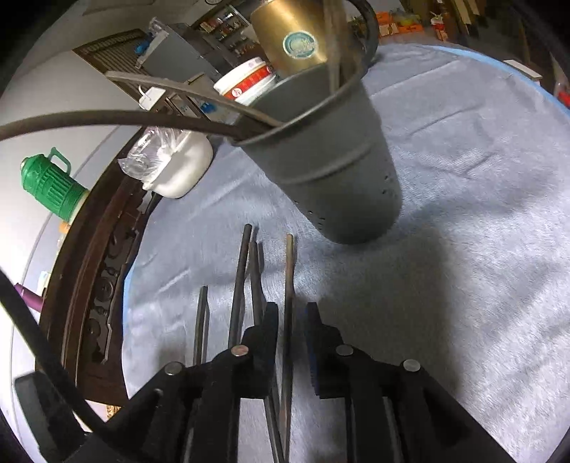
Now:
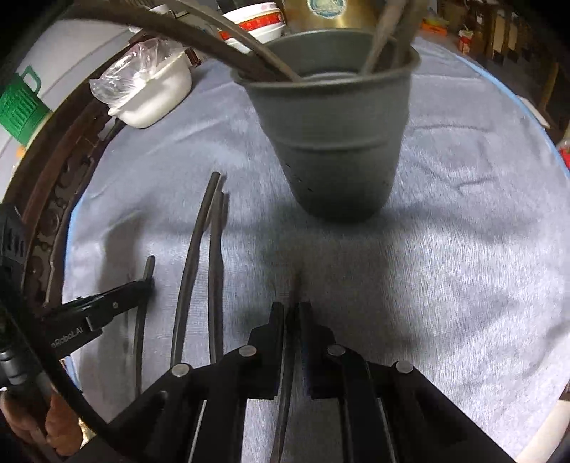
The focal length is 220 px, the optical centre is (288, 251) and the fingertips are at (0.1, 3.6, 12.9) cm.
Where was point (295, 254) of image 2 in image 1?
[326, 280]
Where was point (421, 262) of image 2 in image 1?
[444, 257]
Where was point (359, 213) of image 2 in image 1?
[376, 227]
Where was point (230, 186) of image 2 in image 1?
[262, 234]
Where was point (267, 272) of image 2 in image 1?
[304, 302]
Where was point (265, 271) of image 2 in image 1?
[302, 302]
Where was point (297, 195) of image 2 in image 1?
[317, 228]
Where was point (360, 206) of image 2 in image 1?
[372, 221]
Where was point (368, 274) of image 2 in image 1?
[395, 281]
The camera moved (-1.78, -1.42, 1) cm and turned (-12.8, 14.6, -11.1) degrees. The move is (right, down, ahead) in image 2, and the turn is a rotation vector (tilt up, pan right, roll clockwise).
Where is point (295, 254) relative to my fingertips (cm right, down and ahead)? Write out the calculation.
Match in image 1: (326, 280)
Lens distortion: small
Without the rotation = (326, 280) rotated by (12.8, -14.6, 11.1) degrees = (268, 232)
Parallax in x = 268 - 295 = -27 px
Pixels from centre = 268 - 288 = -20 px
Depth = (focal length × move right - pixels from centre × move ahead) / parallax = (220 × (-1.78) - (-20) × 1) / (-27) = (-391.6 - (-20)) / (-27) = -371.6 / (-27) = 13.8 cm
Right of the camera = (x - centre x) × depth / focal length = (295 - 288) × 13.8 / 220 = 0.4 cm
Down from the camera = (y - centre y) × depth / focal length = (254 - 251) × 13.8 / 220 = 0.2 cm
From the fingertips = (right, down, depth) - fingertips = (0.4, 0.2, 13.8) - (0.1, 3.6, 12.9) = (0.3, -3.4, 0.9) cm
Would closing now pinch that exact spot? no
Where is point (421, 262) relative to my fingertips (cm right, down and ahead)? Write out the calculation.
Match in image 1: (444, 257)
Lens distortion: too large to triangulate
Depth ≈ 11.8 cm
Right of the camera ≈ 8.2 cm
Down from the camera ≈ 0.7 cm
From the fingertips = (right, down, depth) - fingertips = (8.2, 0.7, 11.8) - (0.1, 3.6, 12.9) = (8.1, -2.9, -1.1) cm
Would closing now pinch that exact spot? no
